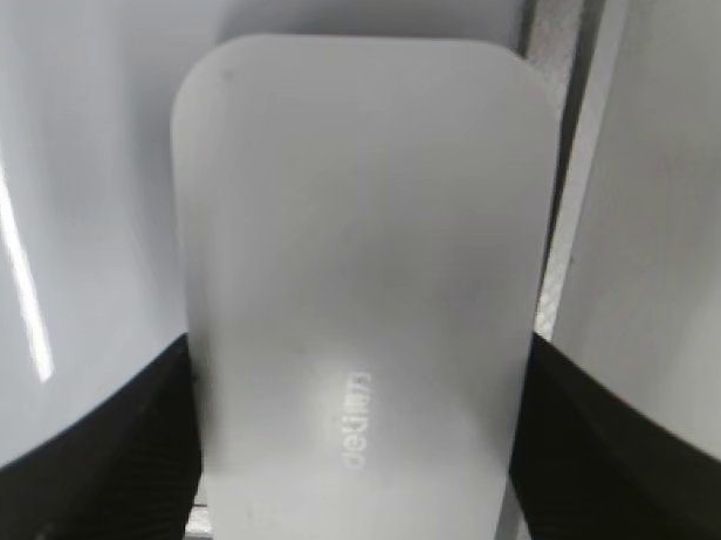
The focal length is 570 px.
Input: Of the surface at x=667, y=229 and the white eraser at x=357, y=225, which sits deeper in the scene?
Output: I think the surface at x=667, y=229.
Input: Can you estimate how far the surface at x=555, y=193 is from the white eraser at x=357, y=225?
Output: My estimate is 2.1in.
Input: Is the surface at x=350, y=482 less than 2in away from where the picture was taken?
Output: No.
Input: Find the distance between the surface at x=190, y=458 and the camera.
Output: Approximately 4.1in.
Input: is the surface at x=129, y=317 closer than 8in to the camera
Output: Yes.
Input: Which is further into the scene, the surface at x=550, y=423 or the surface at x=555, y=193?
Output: The surface at x=555, y=193 is deeper.
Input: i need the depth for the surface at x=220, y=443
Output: 4.3in, roughly.
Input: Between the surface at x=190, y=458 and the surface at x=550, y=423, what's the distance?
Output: The distance is about 2.4in.
